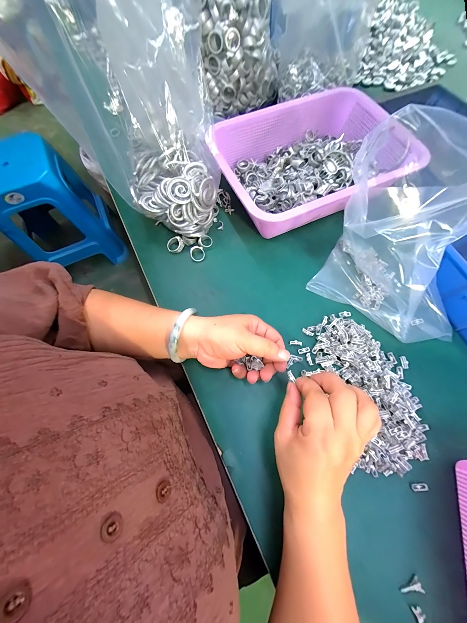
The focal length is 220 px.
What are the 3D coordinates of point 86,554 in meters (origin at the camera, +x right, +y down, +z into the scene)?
(-0.085, 0.140, 0.129)

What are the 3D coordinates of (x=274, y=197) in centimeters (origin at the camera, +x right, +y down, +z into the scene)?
(7.0, -19.5, 38.1)

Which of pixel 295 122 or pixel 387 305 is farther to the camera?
pixel 295 122

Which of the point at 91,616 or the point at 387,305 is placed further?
the point at 387,305

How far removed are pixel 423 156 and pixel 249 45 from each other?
33.9cm

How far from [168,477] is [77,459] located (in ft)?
0.226

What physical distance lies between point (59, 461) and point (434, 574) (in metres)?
0.367

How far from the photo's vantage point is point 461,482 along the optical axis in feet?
0.801

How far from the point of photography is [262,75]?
419mm

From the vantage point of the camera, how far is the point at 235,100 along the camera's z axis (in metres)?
0.434

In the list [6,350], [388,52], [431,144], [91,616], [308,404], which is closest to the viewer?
[91,616]

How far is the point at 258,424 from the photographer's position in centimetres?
27.4

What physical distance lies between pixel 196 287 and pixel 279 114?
13.16 inches

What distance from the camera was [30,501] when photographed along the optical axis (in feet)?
0.409

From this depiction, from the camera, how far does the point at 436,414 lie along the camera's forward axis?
0.282 metres

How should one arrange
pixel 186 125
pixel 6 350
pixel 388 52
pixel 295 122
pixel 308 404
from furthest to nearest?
pixel 388 52 → pixel 295 122 → pixel 186 125 → pixel 308 404 → pixel 6 350

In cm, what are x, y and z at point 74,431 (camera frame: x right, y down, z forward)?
(-10.7, 8.1, 15.0)

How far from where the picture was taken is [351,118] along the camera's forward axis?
1.394 feet

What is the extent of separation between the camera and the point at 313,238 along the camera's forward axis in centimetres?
37.6

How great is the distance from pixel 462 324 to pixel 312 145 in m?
0.377

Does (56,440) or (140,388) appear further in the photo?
(140,388)

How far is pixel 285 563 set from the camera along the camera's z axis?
198 millimetres

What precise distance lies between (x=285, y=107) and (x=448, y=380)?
493 millimetres
